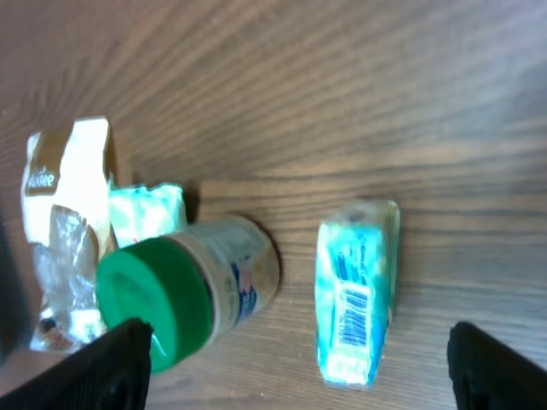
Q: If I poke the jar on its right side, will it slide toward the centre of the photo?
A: No.
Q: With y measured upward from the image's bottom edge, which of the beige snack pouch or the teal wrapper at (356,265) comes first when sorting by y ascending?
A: The teal wrapper.
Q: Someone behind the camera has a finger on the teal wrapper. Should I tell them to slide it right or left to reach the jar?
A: Left.
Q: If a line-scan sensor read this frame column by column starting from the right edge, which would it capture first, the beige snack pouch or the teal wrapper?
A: The teal wrapper.
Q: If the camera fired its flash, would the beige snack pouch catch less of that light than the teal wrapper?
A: Yes.
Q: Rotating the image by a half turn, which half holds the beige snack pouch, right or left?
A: Right.
